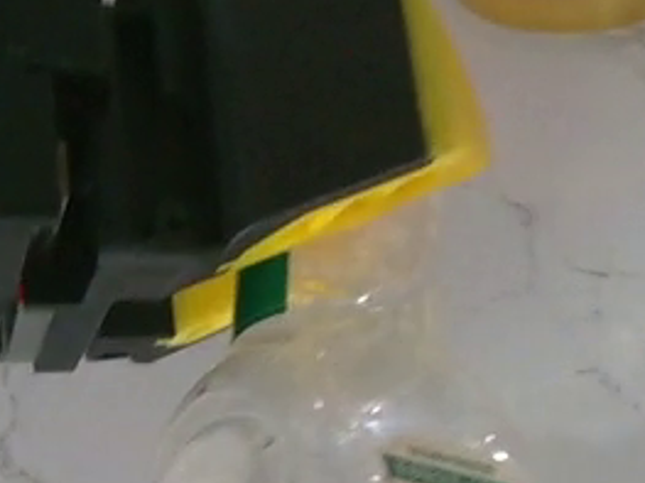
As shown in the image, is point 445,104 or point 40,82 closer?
point 40,82

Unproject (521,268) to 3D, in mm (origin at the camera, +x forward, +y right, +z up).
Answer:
(351, 70, -10)

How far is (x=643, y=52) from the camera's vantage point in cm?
39.8

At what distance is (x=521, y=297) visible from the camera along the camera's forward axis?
0.342 m

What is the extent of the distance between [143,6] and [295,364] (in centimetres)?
6.2

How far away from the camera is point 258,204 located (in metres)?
0.144

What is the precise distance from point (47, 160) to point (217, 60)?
3.4 centimetres

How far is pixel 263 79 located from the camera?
150 mm

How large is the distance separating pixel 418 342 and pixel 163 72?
6.1cm

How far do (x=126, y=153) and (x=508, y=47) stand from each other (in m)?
0.309

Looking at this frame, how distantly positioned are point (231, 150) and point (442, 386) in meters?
0.050

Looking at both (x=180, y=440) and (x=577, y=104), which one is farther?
(x=577, y=104)

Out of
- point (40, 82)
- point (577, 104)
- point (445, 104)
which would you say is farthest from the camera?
point (577, 104)

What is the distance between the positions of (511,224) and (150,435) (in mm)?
156

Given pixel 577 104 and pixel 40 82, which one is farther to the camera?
pixel 577 104

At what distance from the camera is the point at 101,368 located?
39.2cm

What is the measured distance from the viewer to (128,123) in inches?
5.84

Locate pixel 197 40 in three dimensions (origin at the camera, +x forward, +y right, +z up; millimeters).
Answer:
(155, -20, 31)

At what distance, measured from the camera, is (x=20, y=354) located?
176 millimetres

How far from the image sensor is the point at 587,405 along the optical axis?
30.7cm

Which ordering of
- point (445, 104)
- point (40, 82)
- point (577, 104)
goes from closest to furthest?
1. point (40, 82)
2. point (445, 104)
3. point (577, 104)

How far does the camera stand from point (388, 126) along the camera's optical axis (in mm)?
157

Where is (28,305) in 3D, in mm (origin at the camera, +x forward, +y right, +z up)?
(153, -48, -10)
